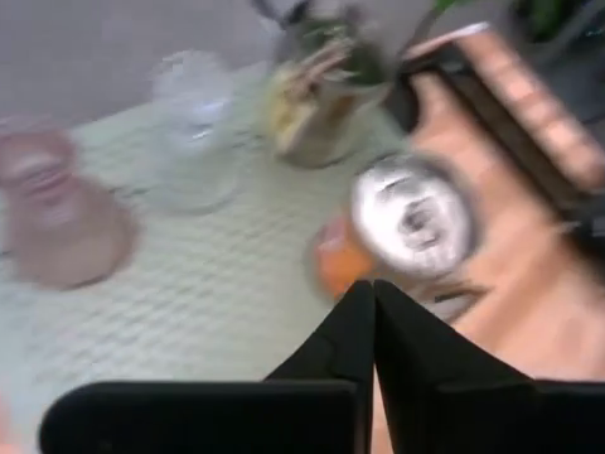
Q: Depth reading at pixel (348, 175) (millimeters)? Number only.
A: 320
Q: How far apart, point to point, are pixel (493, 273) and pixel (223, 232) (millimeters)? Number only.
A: 385
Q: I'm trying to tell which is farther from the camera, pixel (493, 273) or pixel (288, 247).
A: pixel (493, 273)
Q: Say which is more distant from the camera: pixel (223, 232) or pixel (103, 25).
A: pixel (103, 25)
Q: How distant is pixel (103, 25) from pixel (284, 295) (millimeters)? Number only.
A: 1636
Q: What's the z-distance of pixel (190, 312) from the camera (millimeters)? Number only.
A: 258
